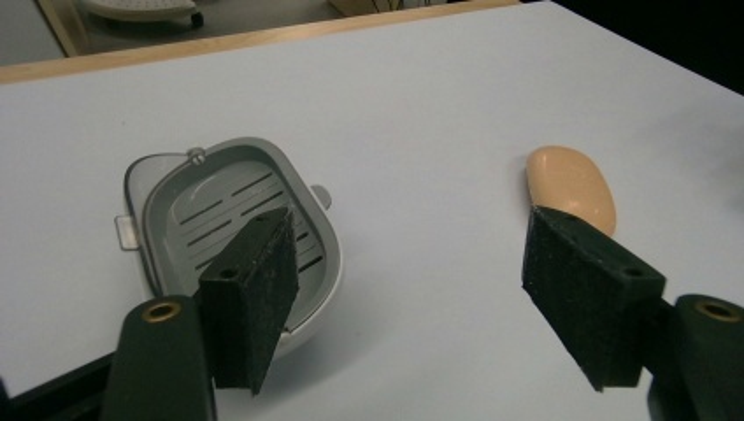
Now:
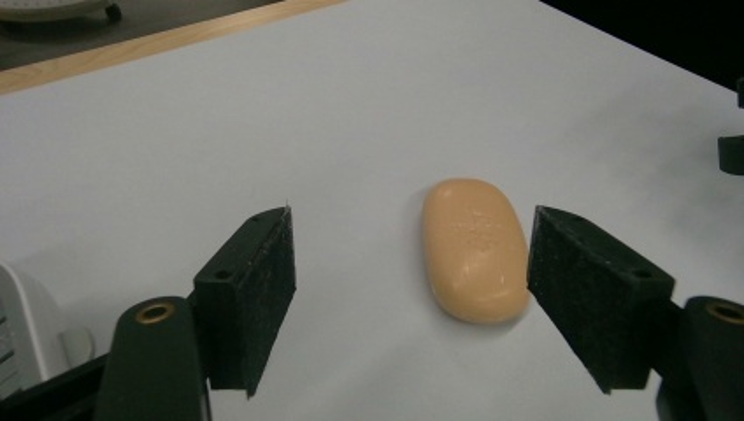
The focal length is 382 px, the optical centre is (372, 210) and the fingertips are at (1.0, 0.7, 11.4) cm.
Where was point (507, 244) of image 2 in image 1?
[599, 191]
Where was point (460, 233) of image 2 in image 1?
[561, 180]
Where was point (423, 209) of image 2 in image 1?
[526, 167]
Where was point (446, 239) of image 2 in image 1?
[550, 183]
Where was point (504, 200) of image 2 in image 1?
[592, 164]
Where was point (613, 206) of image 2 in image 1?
[680, 187]
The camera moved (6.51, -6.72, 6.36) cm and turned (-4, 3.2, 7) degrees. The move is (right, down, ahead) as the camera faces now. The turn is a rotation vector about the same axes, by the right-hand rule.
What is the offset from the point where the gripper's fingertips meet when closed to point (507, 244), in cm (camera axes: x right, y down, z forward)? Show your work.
Match in image 1: (599, 191)
Lens distortion: small
Without the rotation = (599, 191) rotated by (4, -3.2, -7) degrees = (567, 139)
Disparity in y = 139 − 244 = -105 px
Pixels from centre = 139 − 210 = -71 px
Depth = (focal length × move down − pixels from centre × move ahead) ÷ disparity = (382 × (-6.72) − (-71) × 6.36) ÷ (-105) = (-2567.04 − (-451.56)) ÷ (-105) = -2115.48 ÷ (-105) = 20.1 cm
Right of the camera = (x − centre x) × depth ÷ focal length = (507 − 372) × 20.1 ÷ 382 = 7.1 cm
Down from the camera = (y − centre y) × depth ÷ focal length = (244 − 210) × 20.1 ÷ 382 = 1.8 cm
Offset = (right, down, depth) − fingertips = (7.1, 1.8, 20.1) − (1.0, 0.7, 11.4) = (6.1, 1.1, 8.7) cm
Would the fingertips close on that exact spot? no
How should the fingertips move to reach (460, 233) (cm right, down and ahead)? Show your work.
Match in image 1: (561, 180)
Lens distortion: small
Without the rotation = (561, 180) rotated by (4, -3.2, -7) degrees = (530, 133)
Disparity in y = 133 − 233 = -100 px
Pixels from centre = 133 − 210 = -77 px
Depth = (focal length × move down − pixels from centre × move ahead) ÷ disparity = (382 × (-6.72) − (-77) × 6.36) ÷ (-100) = (-2567.04 − (-489.72)) ÷ (-100) = -2077.32 ÷ (-100) = 20.8 cm
Right of the camera = (x − centre x) × depth ÷ focal length = (460 − 372) × 20.8 ÷ 382 = 4.8 cm
Down from the camera = (y − centre y) × depth ÷ focal length = (233 − 210) × 20.8 ÷ 382 = 1.3 cm
Offset = (right, down, depth) − fingertips = (4.8, 1.3, 20.8) − (1.0, 0.7, 11.4) = (3.8, 0.6, 9.4) cm
Would the fingertips close on that exact spot? no
